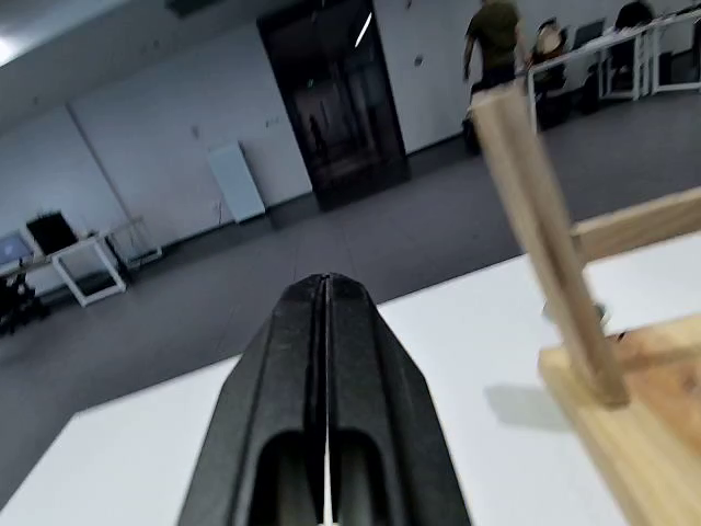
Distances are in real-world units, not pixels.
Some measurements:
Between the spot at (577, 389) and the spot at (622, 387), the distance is 3 cm.
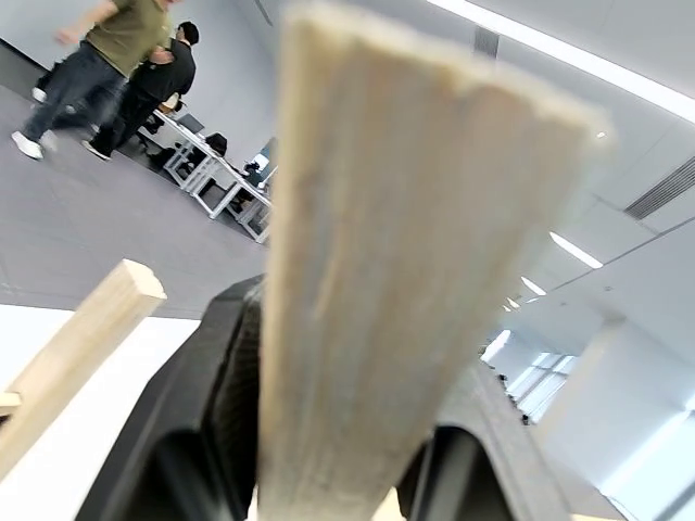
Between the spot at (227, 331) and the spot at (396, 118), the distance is 5 cm.
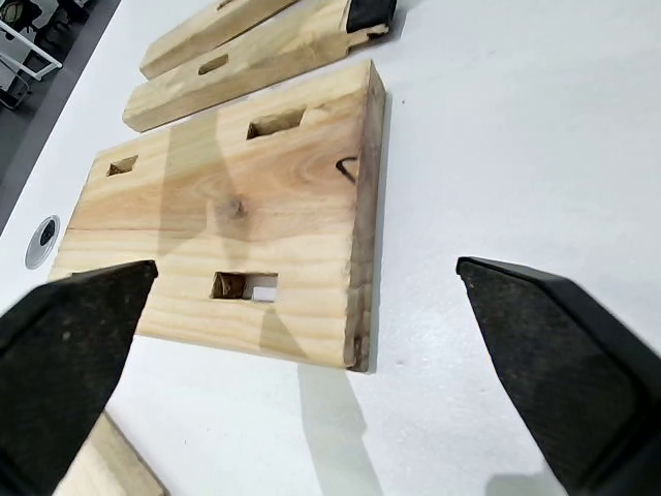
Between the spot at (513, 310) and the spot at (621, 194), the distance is 9 cm.
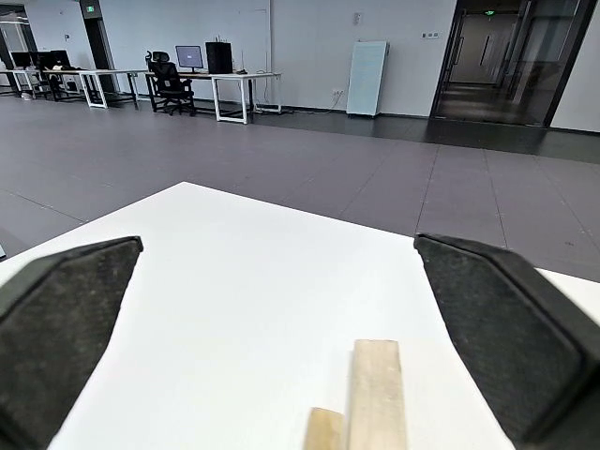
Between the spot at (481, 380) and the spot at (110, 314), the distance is 10 cm.
